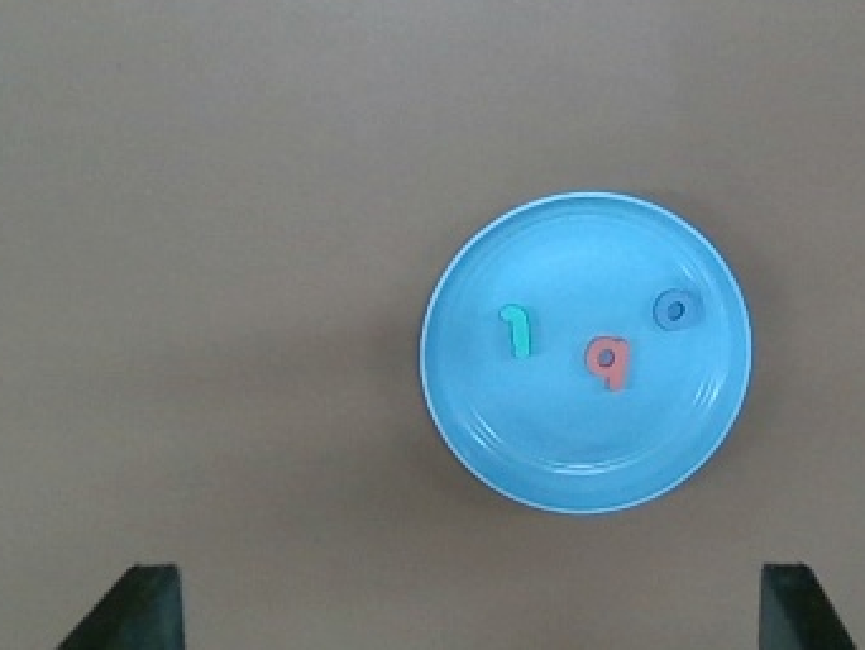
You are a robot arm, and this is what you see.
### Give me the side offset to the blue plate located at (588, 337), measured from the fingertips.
right by 1.6 in

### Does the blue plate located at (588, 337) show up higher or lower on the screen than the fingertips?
higher

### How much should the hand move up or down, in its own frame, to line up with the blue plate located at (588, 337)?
down by 2.0 in

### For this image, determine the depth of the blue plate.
about 23.7 in

